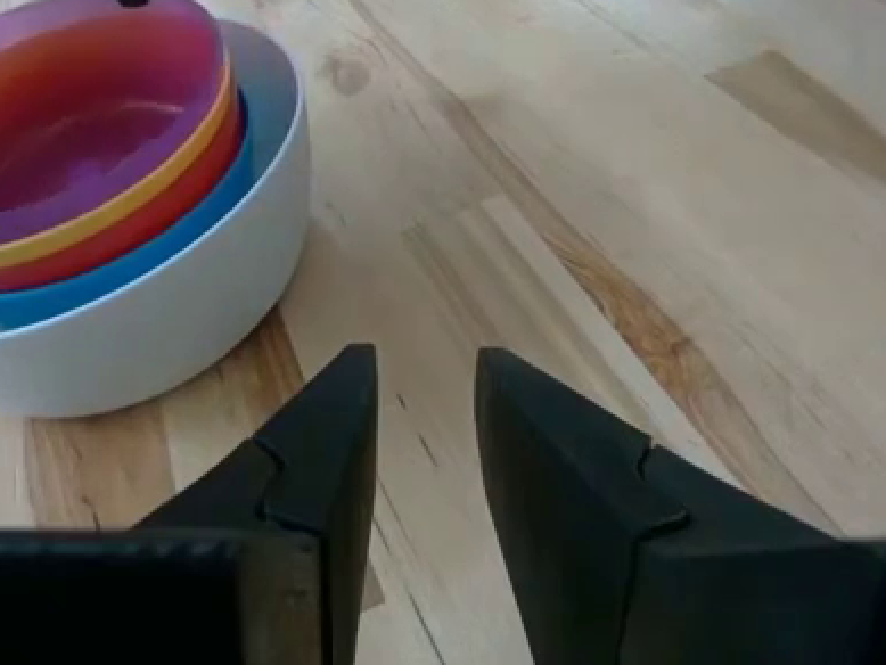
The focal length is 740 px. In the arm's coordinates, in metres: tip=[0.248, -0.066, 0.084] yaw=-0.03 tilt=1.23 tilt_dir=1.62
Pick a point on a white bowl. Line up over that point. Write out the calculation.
White bowl: pixel (165, 313)
Spot straight below the gripper: (489, 640)
Gap right in the picture ≈ -0.072 m
Gap up in the picture ≈ 0.071 m
Picture right, in the arm's axes = (cos(yaw), sin(yaw)) = (cos(-0.03), sin(-0.03)) = (1.000, -0.030)
Picture up, in the arm's axes = (-sin(yaw), cos(yaw)) = (0.030, 1.000)
Move = gap right · picture right + gap up · picture up = -0.072 · (1.000, -0.030) + 0.071 · (0.030, 1.000) = (-0.070, 0.073) m
New position = tip + move = (0.248, -0.066) + (-0.070, 0.073) = (0.178, 0.007) m
Length of the move = √((-0.070)² + 0.073²) = 0.101 m
Lined up before the move (within 0.02 m)? 0.101 ≥ 0.02, so no
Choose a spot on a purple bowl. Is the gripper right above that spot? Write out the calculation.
Purple bowl: pixel (51, 119)
Spot straight below the gripper: (489, 640)
Gap right in the picture ≈ -0.135 m
Gap up in the picture ≈ 0.173 m
Picture right, in the arm's axes = (cos(yaw), sin(yaw)) = (cos(-0.03), sin(-0.03)) = (1.000, -0.030)
Picture up, in the arm's axes = (-sin(yaw), cos(yaw)) = (0.030, 1.000)
Move = gap right · picture right + gap up · picture up = -0.135 · (1.000, -0.030) + 0.173 · (0.030, 1.000) = (-0.130, 0.177) m
New position = tip + move = (0.248, -0.066) + (-0.130, 0.177) = (0.118, 0.111) m
Length of the move = √((-0.130)² + 0.177²) = 0.220 m
Lined up (within 0.02 m)? 0.220 ≥ 0.02, so no
